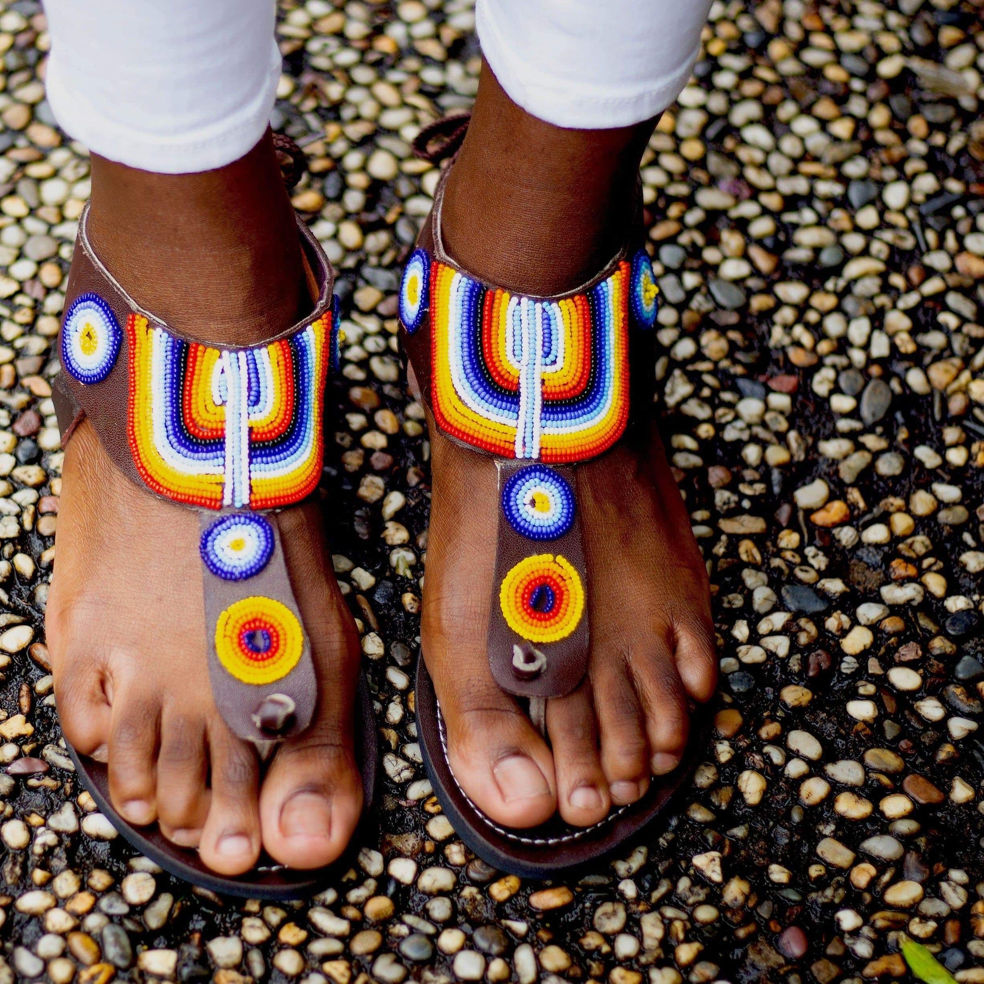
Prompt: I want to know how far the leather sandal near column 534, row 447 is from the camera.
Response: ~0.527 m

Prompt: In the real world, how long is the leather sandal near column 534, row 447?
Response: ~0.230 m

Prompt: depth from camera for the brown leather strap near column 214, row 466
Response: ~0.514 m

